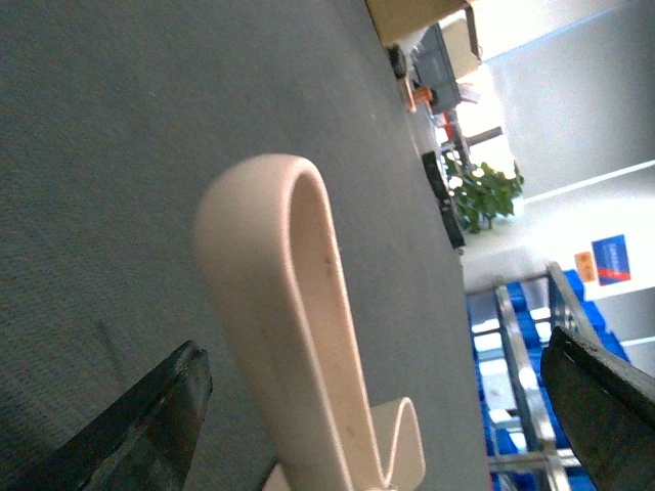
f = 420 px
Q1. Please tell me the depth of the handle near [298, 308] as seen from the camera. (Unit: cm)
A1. Close to 6.9 centimetres.

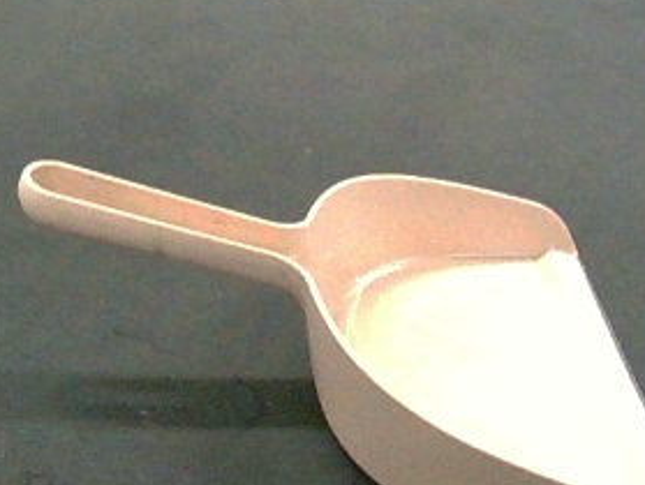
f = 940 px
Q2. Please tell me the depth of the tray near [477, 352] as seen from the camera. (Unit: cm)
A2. Close to 44.0 centimetres.

